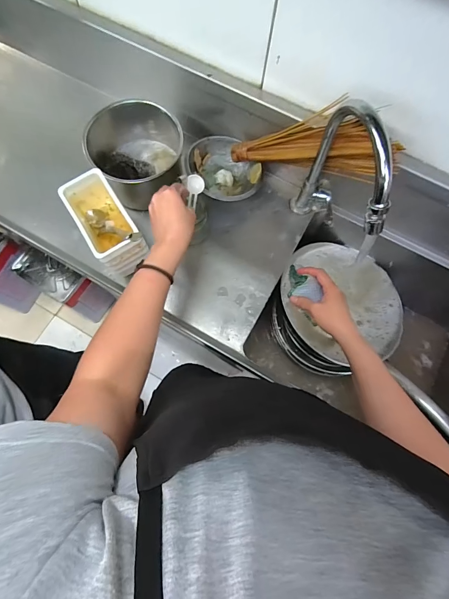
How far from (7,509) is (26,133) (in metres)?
0.81

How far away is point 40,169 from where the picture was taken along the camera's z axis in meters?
0.69

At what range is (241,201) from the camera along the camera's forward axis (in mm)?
639

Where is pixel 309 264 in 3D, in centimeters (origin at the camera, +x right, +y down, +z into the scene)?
(19.9, -8.4, 74.6)

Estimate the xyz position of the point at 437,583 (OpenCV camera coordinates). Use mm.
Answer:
(108, 143, 164)

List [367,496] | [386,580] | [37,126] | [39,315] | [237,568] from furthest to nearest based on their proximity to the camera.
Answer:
[39,315] → [37,126] → [367,496] → [386,580] → [237,568]

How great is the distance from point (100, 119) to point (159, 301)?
36.4 cm

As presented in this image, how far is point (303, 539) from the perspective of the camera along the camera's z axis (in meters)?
0.16

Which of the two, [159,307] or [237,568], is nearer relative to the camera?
[237,568]

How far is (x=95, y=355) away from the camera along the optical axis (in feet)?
1.14

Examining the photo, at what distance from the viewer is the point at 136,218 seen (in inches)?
24.78

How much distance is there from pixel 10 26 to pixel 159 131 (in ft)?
1.80

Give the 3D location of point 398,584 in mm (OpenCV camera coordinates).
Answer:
(85, 139, 159)

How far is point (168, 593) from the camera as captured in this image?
12.5cm

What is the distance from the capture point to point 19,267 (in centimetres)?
109.6

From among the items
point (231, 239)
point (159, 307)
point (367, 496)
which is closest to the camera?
point (367, 496)

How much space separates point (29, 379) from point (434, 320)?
1.05 metres

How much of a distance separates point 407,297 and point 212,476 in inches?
31.63

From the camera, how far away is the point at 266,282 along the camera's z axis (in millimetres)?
615

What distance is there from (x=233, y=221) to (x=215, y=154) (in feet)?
0.46

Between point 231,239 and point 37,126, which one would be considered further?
point 37,126

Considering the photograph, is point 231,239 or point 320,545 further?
point 231,239

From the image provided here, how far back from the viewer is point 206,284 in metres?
0.61
